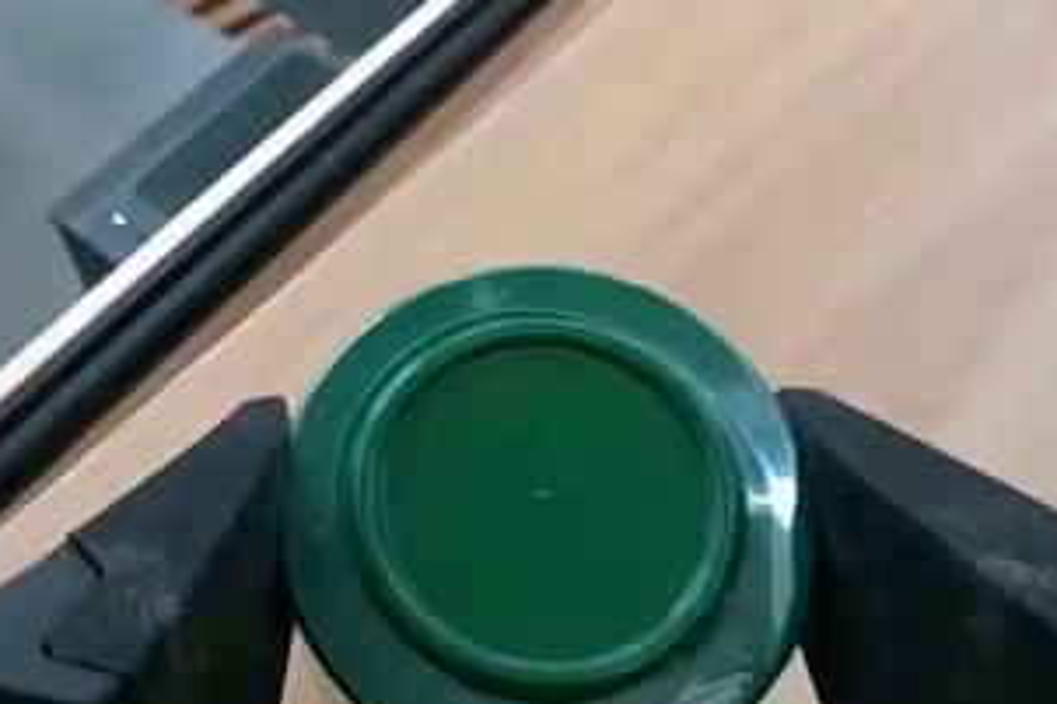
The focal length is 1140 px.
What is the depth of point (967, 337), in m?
0.23
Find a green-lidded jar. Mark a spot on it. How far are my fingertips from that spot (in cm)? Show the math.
Where the fingertips would meet: pixel (528, 446), depth ≈ 11.0 cm
Green-lidded jar: pixel (544, 513), depth ≈ 9.2 cm
Forward = object depth − fingertip depth = 9.2 − 11.0 = -1.8 cm
Right of the fingertips ≈ 0.0 cm
Down from the fingertips ≈ 0.3 cm
Distance = √(forward² + right² + down²) = √((-1.8)² + 0.0² + 0.3²) = 1.8 cm
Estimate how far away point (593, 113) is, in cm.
27.2
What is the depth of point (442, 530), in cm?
9.2
